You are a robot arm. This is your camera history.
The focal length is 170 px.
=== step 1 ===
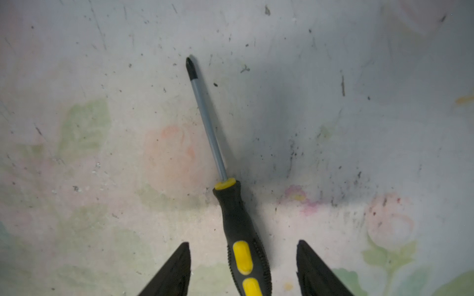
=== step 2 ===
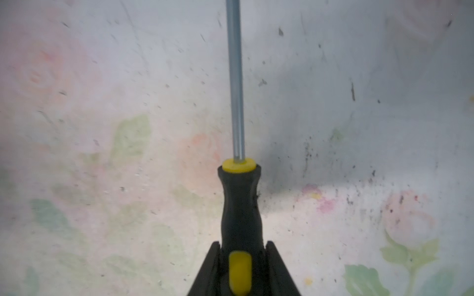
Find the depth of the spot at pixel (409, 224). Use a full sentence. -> Looking through the camera, the spot at pixel (409, 224) is about 122 mm away.
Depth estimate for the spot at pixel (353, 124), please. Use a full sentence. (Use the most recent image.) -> The distance from the camera to the spot at pixel (353, 124) is 116 mm.
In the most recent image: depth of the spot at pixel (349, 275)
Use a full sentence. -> The camera depth at the spot at pixel (349, 275) is 134 mm.
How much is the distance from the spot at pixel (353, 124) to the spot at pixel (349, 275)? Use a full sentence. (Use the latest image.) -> The Euclidean distance from the spot at pixel (353, 124) to the spot at pixel (349, 275) measures 113 mm.
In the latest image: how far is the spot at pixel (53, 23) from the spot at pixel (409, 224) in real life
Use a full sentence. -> The direct distance between the spot at pixel (409, 224) and the spot at pixel (53, 23) works out to 308 mm.
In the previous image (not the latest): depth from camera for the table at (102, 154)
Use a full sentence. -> In camera coordinates, the table at (102, 154) has a depth of 114 mm.
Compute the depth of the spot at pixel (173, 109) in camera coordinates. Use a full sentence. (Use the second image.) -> The camera is separated from the spot at pixel (173, 109) by 129 mm.
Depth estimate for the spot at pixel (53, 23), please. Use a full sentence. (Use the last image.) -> By my estimate, the spot at pixel (53, 23) is 132 mm from the camera.
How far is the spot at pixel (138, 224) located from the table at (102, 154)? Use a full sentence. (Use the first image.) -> The table at (102, 154) lies at a distance from the spot at pixel (138, 224) of about 53 mm.
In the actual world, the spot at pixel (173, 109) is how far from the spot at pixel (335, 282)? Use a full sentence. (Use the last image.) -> The segment joining the spot at pixel (173, 109) and the spot at pixel (335, 282) has a length of 184 mm.
